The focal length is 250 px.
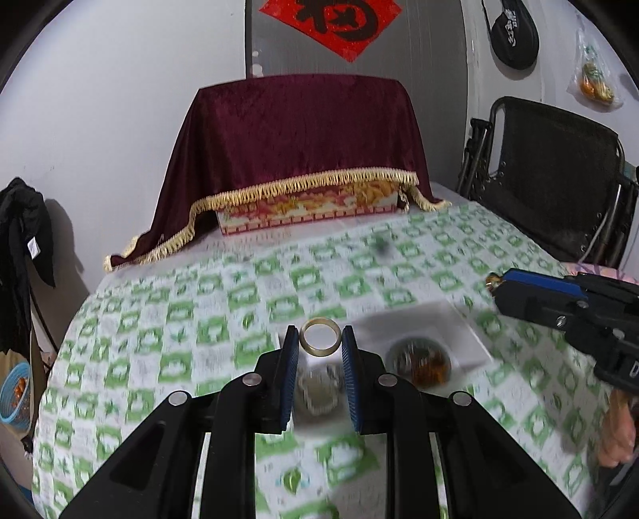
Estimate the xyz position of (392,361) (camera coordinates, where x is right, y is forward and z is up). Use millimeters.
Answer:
(72, 223, -89)

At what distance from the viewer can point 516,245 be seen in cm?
40.9

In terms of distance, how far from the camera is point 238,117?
354 millimetres

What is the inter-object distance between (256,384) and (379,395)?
0.042 meters

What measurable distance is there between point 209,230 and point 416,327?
46.9cm

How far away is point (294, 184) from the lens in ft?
1.466

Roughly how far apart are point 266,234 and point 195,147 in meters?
0.229

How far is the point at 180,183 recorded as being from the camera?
383mm

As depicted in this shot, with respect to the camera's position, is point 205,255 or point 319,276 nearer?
point 319,276

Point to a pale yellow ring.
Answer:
(320, 342)

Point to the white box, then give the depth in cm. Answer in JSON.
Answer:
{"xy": [471, 339], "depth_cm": 20.2}

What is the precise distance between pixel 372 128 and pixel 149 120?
0.598m

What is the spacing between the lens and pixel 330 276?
1.136ft

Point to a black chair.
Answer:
(555, 176)

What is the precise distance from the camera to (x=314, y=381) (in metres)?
0.208

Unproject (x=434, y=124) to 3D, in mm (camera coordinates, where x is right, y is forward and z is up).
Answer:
(405, 683, 516)

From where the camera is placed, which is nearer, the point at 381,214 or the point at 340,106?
the point at 340,106

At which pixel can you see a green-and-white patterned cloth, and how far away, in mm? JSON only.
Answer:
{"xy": [168, 319], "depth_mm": 283}

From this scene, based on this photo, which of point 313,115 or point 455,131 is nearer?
point 313,115

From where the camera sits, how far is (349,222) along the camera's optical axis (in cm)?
51.0

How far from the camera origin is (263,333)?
0.267 m
